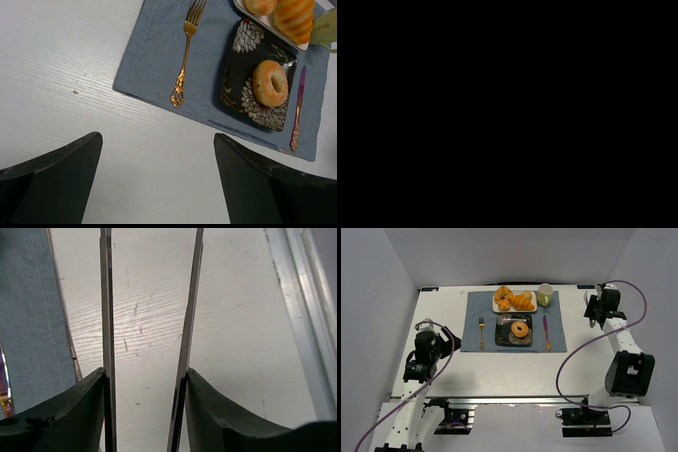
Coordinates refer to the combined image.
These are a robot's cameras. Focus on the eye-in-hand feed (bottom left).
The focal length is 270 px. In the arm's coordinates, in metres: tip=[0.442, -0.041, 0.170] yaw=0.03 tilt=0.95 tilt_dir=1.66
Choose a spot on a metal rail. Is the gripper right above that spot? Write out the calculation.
Metal rail: at (294, 313)
Where the gripper would land: (162, 367)
Error right in the image: about 0.146 m
Error up in the image: about 0.061 m
Image right, in the arm's axes = (cos(yaw), sin(yaw)) = (cos(0.03), sin(0.03)) = (1.000, 0.030)
Image up, in the arm's axes = (-sin(yaw), cos(yaw)) = (-0.030, 1.000)
Move = error right * image right + error up * image up = 0.146 * (1.000, 0.030) + 0.061 * (-0.030, 1.000) = (0.144, 0.065) m
New position = tip + move = (0.442, -0.041) + (0.144, 0.065) = (0.586, 0.024) m
Distance to move = sqrt(0.144^2 + 0.065^2) = 0.158 m
Lined up (within 0.02 m)? 0.158 >= 0.02, so no
